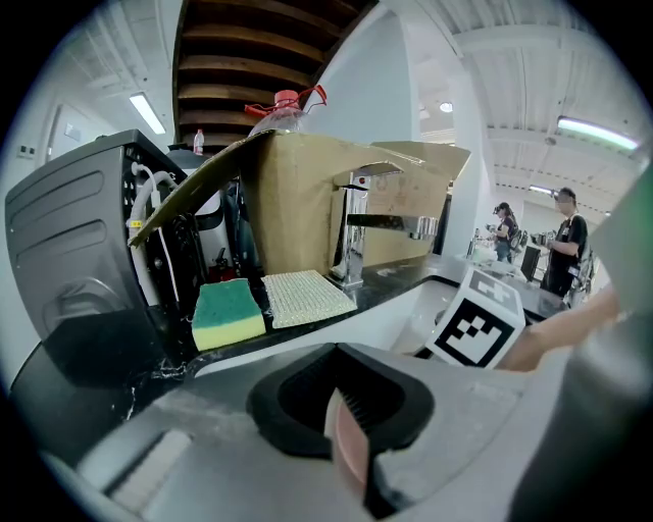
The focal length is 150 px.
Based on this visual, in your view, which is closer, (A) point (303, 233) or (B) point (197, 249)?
(A) point (303, 233)

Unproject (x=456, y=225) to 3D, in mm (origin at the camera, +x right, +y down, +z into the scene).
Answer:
(1111, -341, 1112)

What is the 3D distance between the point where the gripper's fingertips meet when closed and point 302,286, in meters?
0.10

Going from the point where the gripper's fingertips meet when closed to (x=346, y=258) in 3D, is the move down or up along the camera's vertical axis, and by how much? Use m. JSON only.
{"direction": "up", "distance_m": 0.062}

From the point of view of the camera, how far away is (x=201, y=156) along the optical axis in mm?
677

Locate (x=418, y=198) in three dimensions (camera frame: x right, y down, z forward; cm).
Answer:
(22.3, -16.7, 33.9)

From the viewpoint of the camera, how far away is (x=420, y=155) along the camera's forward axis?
52.3 centimetres

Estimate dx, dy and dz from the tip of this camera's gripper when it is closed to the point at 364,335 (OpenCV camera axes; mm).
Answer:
(45, 56, 110)

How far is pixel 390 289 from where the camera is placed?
0.25 metres

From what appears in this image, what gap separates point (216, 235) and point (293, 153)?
0.98m

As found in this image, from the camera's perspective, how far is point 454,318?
104 millimetres

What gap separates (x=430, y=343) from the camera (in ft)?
0.39

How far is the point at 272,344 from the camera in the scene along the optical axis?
0.13 m

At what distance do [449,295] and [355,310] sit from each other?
0.25 meters

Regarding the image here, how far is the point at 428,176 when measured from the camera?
323mm

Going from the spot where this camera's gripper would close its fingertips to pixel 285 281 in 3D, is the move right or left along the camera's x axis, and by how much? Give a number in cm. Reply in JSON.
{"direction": "left", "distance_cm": 6.9}

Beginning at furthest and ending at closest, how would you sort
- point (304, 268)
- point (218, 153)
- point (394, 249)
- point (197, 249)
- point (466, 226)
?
point (466, 226) > point (197, 249) > point (394, 249) > point (304, 268) > point (218, 153)

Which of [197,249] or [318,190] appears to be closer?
[318,190]

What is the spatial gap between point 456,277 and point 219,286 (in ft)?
1.50

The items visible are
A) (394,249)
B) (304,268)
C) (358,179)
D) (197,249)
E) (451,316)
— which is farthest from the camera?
(197,249)

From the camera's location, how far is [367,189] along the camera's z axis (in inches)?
8.04

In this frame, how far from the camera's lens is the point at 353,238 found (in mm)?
221

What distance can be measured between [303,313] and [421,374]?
0.11 m

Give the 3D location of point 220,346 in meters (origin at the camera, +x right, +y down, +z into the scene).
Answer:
(-0.093, 0.070, 0.107)

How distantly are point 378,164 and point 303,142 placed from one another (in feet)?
0.35

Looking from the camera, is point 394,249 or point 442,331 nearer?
point 442,331

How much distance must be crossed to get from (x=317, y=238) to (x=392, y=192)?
0.18 meters
